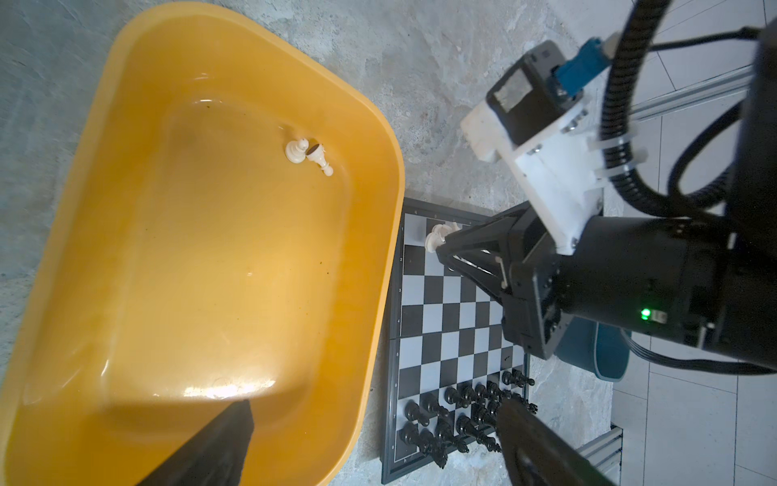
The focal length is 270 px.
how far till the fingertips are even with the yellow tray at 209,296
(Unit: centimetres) roughly 9.8 cm
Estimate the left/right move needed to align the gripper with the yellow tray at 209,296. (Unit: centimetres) left: 11.3 cm
